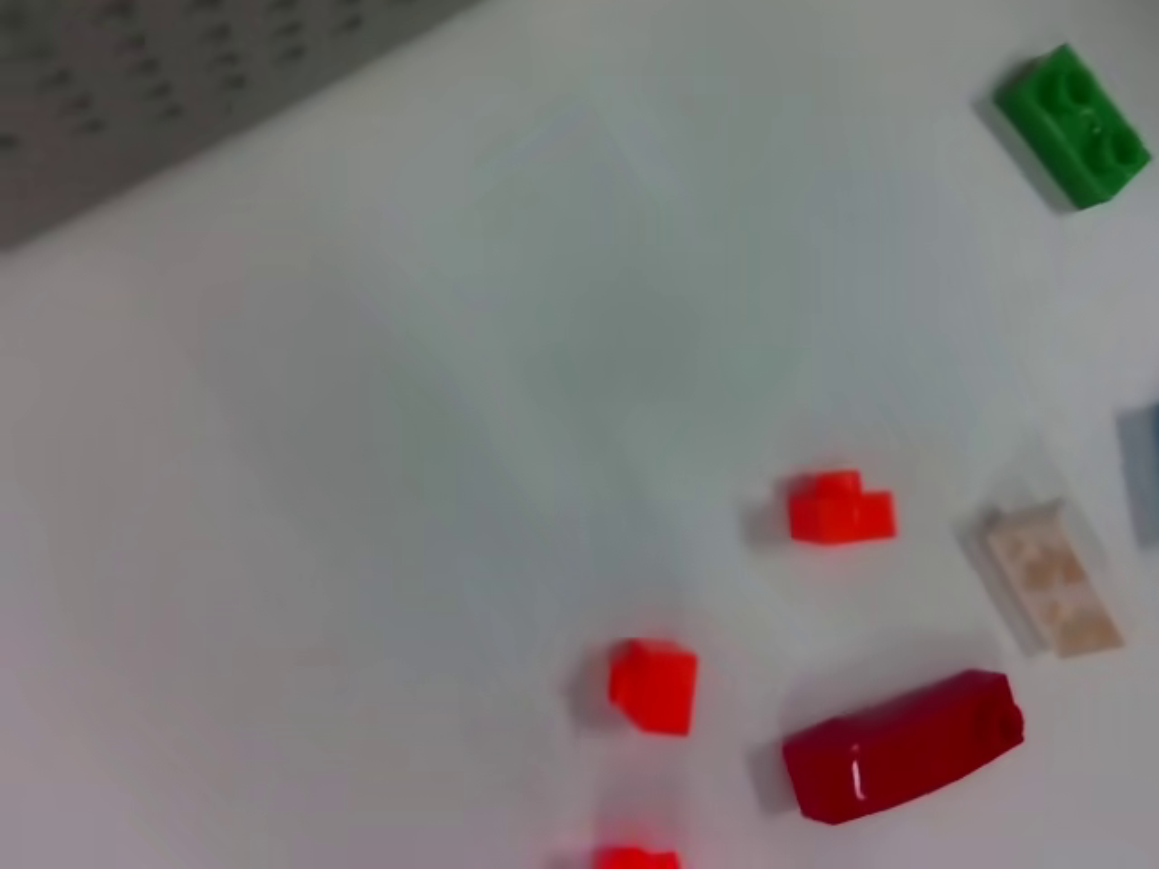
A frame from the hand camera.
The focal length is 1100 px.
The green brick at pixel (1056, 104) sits 23 centimetres from the camera.
